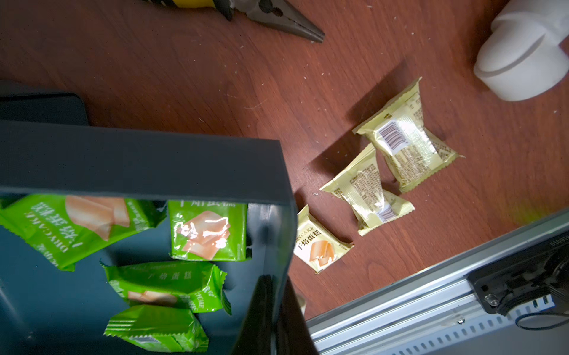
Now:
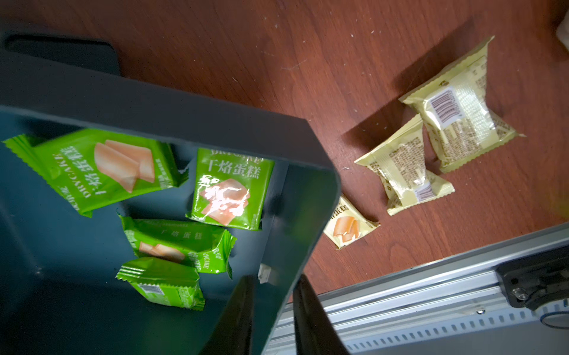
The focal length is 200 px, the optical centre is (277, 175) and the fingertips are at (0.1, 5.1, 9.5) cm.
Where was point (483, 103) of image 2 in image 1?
[423, 132]
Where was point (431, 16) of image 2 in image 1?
[371, 60]
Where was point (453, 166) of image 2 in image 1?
[410, 186]
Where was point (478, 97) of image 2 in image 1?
[417, 127]
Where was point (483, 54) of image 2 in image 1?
[416, 91]
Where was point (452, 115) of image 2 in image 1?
[400, 143]
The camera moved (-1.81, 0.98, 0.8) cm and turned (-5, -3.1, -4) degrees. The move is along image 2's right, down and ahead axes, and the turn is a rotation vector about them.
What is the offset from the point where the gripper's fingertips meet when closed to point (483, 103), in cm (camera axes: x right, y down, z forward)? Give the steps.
Match in image 1: (423, 132)
Lens distortion: small
With the camera's turn undone = (423, 132) rotated by (5, 3.1, 4) degrees = (447, 123)
Disparity in x = 447 − 483 = -36 px
Pixels from centre = 447 − 277 = 170 px
Depth = (focal length × move right − pixels from centre × move ahead) ÷ disparity = (200 × (-1.81) − 170 × 0.8) ÷ (-36) = (-362 − 136) ÷ (-36) = -498 ÷ (-36) = 13.8 cm
Right of the camera ≈ 14.3 cm
Down from the camera ≈ -4.6 cm
Offset = (right, down, depth) − fingertips = (14.3, -4.6, 13.8) − (0.1, 5.1, 9.5) = (14.2, -9.7, 4.3) cm
Between the fingers? no
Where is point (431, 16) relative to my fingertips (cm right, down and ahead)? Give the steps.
Match in image 1: (371, 60)
Lens distortion: small
With the camera's turn undone = (371, 60) rotated by (5, 3.1, 4) degrees = (400, 40)
Disparity in x = 400 − 431 = -31 px
Pixels from centre = 400 − 277 = 123 px
Depth = (focal length × move right − pixels from centre × move ahead) ÷ disparity = (200 × (-1.81) − 123 × 0.8) ÷ (-31) = (-362 − 98.4) ÷ (-31) = -460.4 ÷ (-31) = 14.9 cm
Right of the camera ≈ 11.7 cm
Down from the camera ≈ -11.1 cm
Offset = (right, down, depth) − fingertips = (11.7, -11.1, 14.9) − (0.1, 5.1, 9.5) = (11.6, -16.2, 5.4) cm
Between the fingers? no
